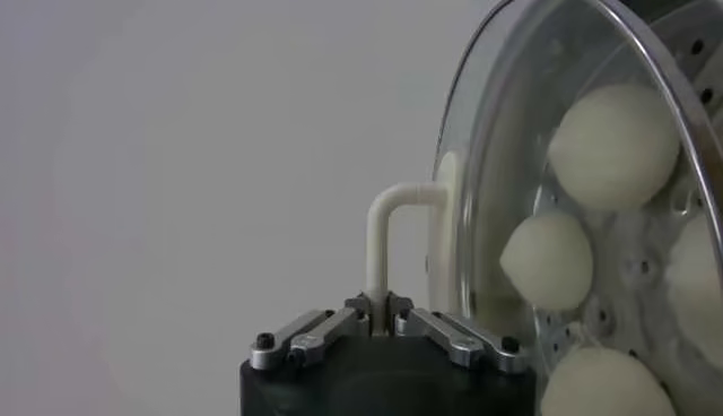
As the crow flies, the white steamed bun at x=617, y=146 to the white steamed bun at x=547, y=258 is 9 cm.
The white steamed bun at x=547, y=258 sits 25 cm from the camera.
